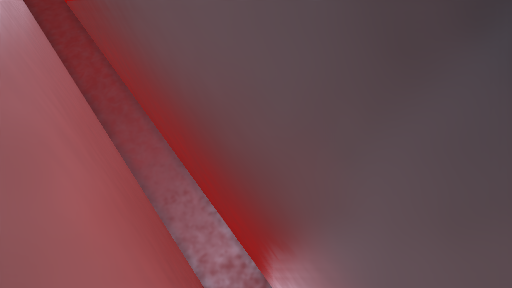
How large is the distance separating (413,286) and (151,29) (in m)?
0.59

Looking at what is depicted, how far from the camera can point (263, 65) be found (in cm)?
34.9

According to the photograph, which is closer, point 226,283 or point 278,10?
point 278,10

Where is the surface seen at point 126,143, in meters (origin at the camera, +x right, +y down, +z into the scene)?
(-0.591, -0.002, 1.614)

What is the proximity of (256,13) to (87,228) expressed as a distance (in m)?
0.21

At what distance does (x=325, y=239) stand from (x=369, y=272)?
0.266 ft

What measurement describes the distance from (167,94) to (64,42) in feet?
4.59

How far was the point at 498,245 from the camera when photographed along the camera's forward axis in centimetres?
21.4

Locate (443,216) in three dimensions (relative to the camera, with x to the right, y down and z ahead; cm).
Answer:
(12.9, 5.0, 24.3)

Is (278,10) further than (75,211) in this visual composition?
Yes

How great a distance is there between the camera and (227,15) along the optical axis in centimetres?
35.5

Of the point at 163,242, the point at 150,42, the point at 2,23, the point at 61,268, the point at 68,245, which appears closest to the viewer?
the point at 61,268

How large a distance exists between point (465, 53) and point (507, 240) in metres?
0.12

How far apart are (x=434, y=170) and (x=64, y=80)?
3.611 feet

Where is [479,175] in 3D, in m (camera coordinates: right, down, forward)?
(0.125, 0.018, 0.197)

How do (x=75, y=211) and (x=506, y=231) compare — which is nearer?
(x=506, y=231)

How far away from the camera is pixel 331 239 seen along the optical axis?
0.46m

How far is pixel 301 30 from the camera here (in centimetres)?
26.3

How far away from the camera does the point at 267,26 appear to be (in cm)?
30.1

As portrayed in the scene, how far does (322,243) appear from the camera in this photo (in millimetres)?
504

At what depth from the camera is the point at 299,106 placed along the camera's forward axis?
333 millimetres

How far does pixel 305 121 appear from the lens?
0.34 m

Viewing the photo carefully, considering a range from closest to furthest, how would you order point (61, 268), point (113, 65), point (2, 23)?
point (61, 268) < point (2, 23) < point (113, 65)
